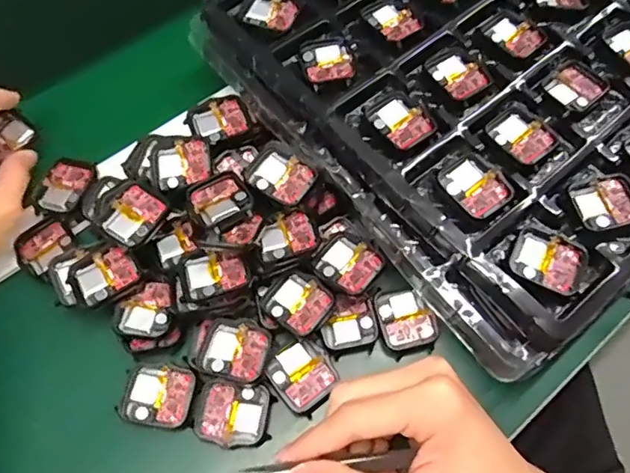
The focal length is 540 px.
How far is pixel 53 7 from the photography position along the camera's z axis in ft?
1.921

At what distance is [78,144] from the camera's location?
471 mm

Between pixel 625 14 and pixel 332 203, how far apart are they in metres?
0.262

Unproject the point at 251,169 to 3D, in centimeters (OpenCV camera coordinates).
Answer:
(-4.2, -4.4, 36.2)

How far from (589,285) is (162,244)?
27.5 centimetres

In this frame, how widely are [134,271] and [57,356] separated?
0.148 m

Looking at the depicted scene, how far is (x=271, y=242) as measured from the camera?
1.157ft

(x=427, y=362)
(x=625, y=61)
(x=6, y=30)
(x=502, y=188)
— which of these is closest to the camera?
(x=427, y=362)

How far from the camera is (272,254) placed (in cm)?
34.6

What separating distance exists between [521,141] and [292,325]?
0.193 metres

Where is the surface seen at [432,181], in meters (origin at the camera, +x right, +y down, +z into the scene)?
(0.075, -0.035, 0.341)

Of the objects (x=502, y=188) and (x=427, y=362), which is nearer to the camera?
(x=427, y=362)

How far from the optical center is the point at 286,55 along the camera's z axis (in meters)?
0.386

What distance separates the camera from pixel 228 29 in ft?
1.279

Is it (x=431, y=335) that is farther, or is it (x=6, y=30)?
(x=6, y=30)

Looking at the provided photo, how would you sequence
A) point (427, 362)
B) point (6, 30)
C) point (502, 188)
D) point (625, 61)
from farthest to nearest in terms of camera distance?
point (6, 30)
point (625, 61)
point (502, 188)
point (427, 362)

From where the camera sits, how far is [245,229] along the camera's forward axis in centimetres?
34.4

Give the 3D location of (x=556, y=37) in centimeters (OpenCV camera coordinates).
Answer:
(17.5, -14.4, 38.5)

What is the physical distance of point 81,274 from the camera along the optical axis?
1.164ft

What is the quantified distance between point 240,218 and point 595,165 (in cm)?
23.6

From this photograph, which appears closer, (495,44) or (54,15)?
(495,44)

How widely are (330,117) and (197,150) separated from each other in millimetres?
96

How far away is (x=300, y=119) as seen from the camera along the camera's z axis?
37.6 centimetres
